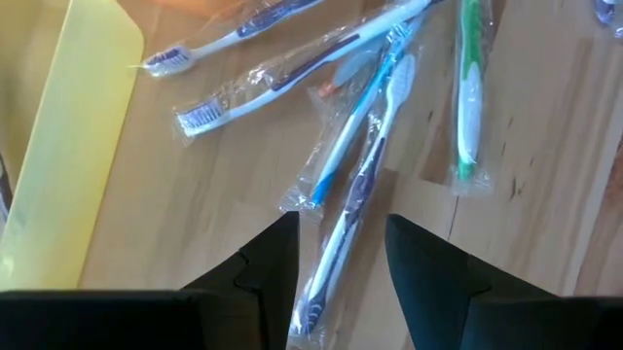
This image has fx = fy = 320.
Prompt: Please estimate the fingertips' distance from the purple-and-white toothbrush at pixel <337, 258>. In inches, please.
Response: Looks like 3.5in.

Prompt: Teleop check — nudging the hand 8in forward, would it still be short of the blue toothbrush at pixel <342, 145>? Reply YES or NO.
Response: NO.

